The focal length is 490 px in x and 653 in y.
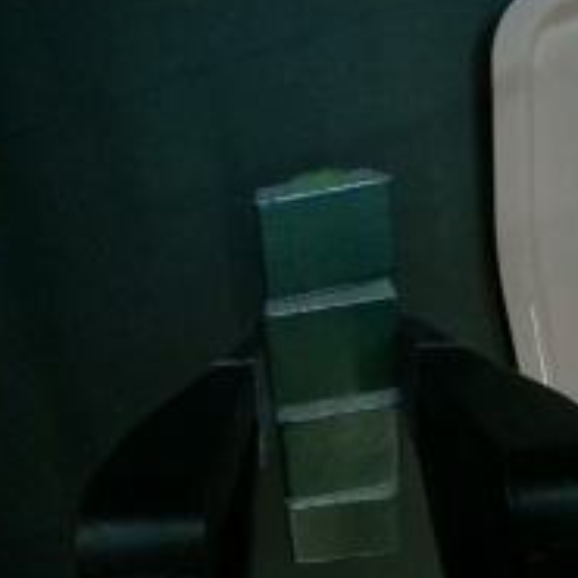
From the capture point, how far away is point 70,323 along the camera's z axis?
228 millimetres

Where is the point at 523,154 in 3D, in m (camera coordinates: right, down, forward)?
(0.093, -0.040, 0.189)

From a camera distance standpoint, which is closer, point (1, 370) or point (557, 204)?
point (557, 204)

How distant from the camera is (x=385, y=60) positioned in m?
0.19

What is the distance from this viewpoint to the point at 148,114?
0.20 meters

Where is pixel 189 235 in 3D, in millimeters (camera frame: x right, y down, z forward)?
(-43, -17, 214)

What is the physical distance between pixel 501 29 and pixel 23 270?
0.22 metres

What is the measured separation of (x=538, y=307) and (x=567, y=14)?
89 millimetres

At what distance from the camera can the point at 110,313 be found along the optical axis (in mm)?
225

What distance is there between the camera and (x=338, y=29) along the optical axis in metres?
0.19

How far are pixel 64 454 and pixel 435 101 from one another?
0.690 feet

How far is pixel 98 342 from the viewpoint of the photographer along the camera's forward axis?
228mm

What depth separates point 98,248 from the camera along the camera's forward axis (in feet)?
0.72

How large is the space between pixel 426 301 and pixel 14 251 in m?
0.18

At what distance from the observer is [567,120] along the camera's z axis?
19.0 cm

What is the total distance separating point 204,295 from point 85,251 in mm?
55

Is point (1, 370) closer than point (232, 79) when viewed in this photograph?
No

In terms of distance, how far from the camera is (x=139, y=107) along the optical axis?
20.5 cm

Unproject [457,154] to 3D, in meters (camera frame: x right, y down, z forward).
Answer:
(0.069, -0.042, 0.197)

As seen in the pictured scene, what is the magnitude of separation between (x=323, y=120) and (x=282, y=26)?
0.106 ft
